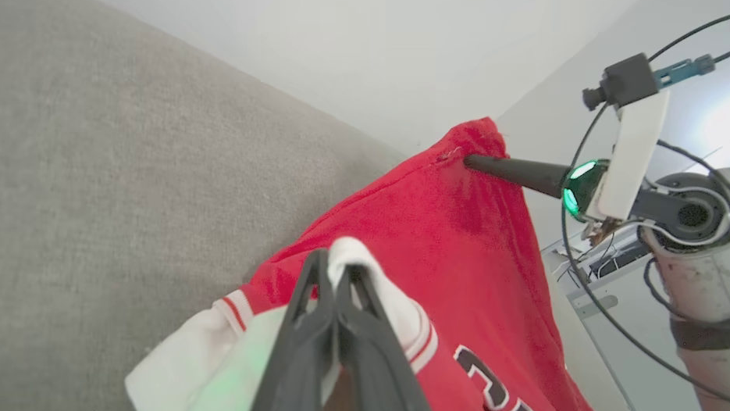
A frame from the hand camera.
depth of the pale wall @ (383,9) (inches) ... 21
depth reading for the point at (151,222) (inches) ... 7
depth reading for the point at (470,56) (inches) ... 25
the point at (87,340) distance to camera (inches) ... 6
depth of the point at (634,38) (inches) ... 28
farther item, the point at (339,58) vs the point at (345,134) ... point at (339,58)
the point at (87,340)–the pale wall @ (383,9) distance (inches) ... 20
